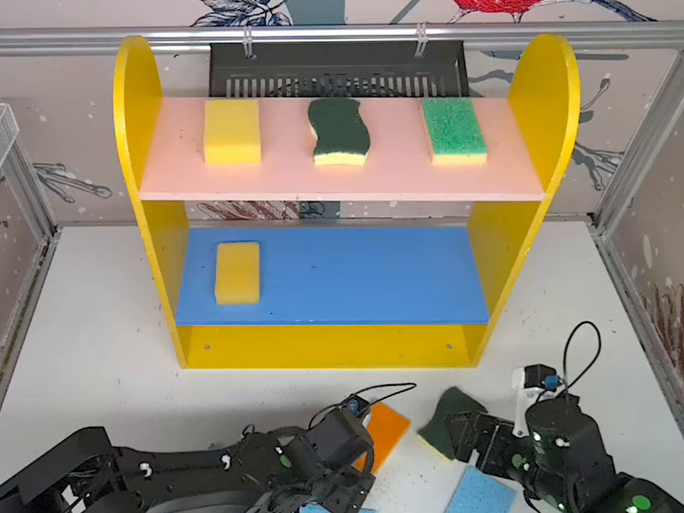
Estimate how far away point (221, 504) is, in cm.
55.4
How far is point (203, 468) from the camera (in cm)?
54.6
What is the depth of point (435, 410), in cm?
94.0
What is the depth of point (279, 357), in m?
1.006
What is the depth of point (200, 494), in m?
0.523
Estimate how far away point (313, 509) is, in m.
0.844
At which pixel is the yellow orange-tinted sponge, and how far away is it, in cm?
(236, 263), 94.6 cm
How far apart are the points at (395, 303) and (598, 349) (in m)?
0.322
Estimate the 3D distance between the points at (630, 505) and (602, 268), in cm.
68.9
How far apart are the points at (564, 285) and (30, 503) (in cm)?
100.9
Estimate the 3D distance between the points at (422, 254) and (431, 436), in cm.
29.4
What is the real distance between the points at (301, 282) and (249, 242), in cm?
11.4
